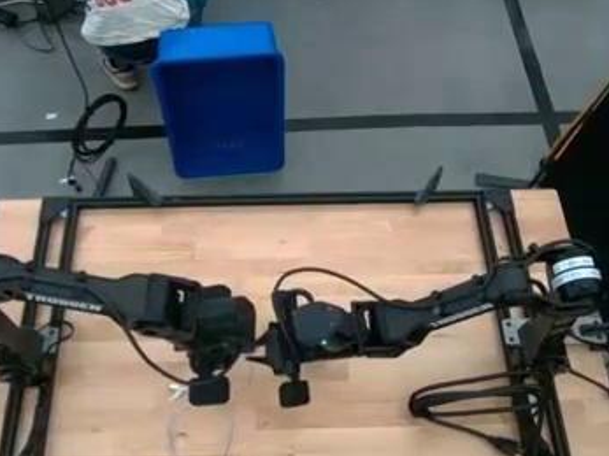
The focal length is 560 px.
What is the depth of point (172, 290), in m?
0.725
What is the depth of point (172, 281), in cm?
73.7
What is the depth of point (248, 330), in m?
0.756
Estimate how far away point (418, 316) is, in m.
0.770
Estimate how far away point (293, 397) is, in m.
0.859
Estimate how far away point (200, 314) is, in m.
0.734
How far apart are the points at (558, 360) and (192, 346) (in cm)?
59.8
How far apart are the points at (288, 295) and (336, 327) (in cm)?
15.2
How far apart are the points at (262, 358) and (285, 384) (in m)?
0.068
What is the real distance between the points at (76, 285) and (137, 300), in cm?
7.6
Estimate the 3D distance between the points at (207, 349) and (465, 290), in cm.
37.1
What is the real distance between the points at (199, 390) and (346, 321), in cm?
24.5
